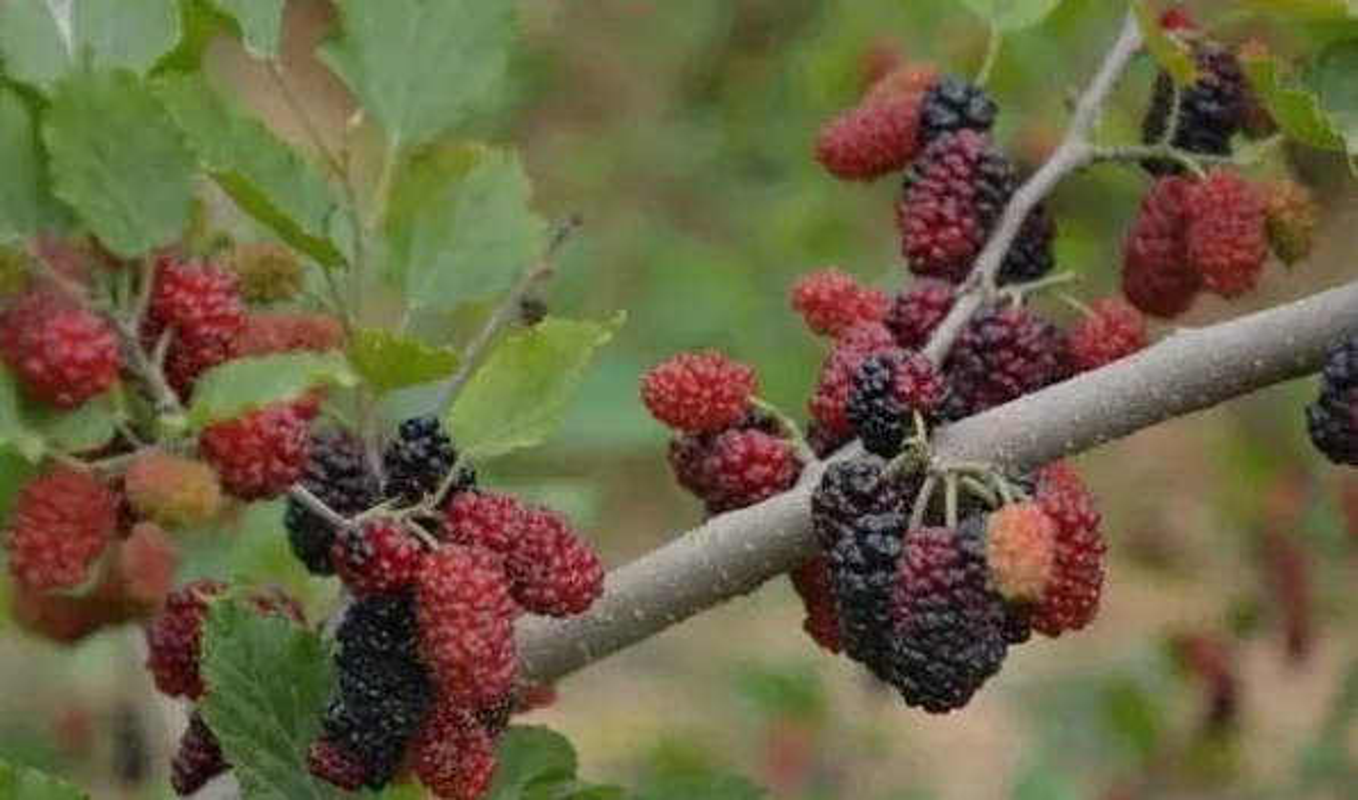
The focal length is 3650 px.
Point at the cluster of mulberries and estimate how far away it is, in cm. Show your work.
Location: (946, 575)
Edge pixels: (796, 586), (1099, 566)
Apparent size = sqrt((1099 - 796)^2 + (586 - 566)^2) = 304 px
Real size: about 4.1 cm
Distance = focal length * real size / apparent size = 3650 * 4.1 / 304 = 49.2 cm
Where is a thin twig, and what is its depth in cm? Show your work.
Location: (1037, 188)
Edge pixels: (933, 361), (1138, 28)
Apparent size = sqrt((1138 - 933)^2 + (361 - 28)^2) = 391 px
Real size: about 6.0 cm
Distance = focal length * real size / apparent size = 3650 * 6.0 / 391 = 56.0 cm
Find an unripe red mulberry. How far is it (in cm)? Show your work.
Location: (465, 623)
Edge pixels: (452, 545), (479, 703)
Apparent size = sqrt((479 - 452)^2 + (703 - 545)^2) = 160 px
Real size: about 2.1 cm
Distance = focal length * real size / apparent size = 3650 * 2.1 / 160 = 47.9 cm
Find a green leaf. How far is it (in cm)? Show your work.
Location: (254, 167)
Edge pixels: (167, 76), (342, 260)
Apparent size = sqrt((342 - 167)^2 + (260 - 76)^2) = 254 px
Real size: about 3.7 cm
Distance = focal length * real size / apparent size = 3650 * 3.7 / 254 = 53.2 cm
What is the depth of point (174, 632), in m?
0.540
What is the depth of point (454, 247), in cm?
57.8
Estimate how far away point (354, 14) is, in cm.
56.8
